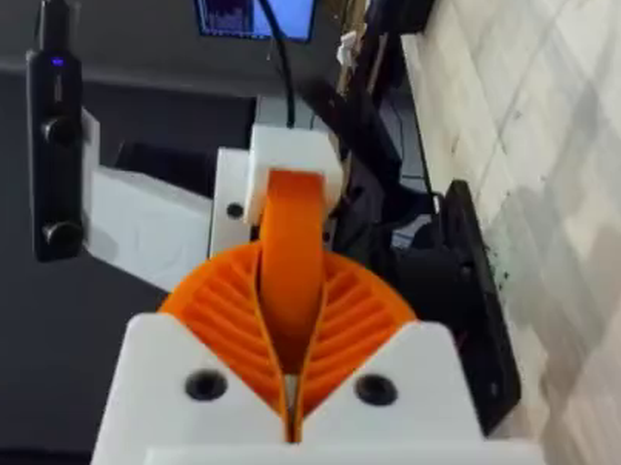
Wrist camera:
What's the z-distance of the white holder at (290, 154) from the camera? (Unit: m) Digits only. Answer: 0.234
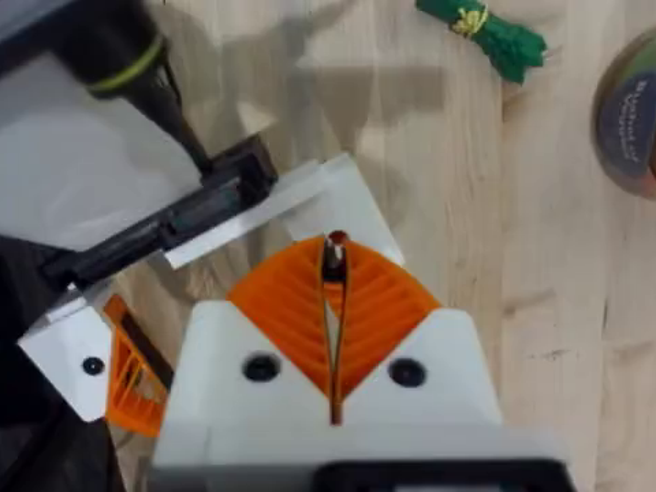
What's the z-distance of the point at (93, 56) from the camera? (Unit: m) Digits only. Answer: 0.096
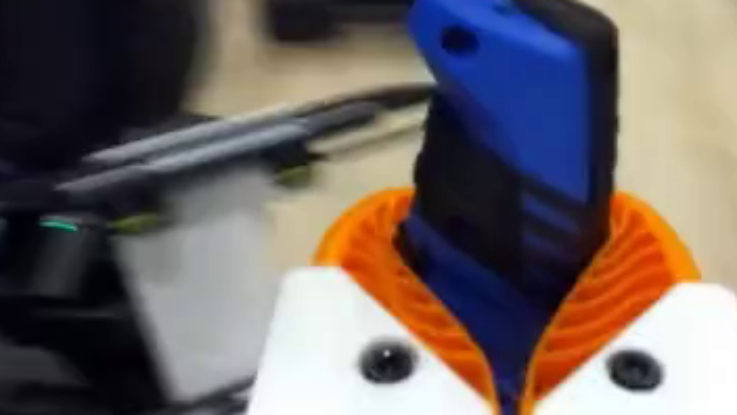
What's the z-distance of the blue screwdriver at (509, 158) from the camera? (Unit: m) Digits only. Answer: 0.155
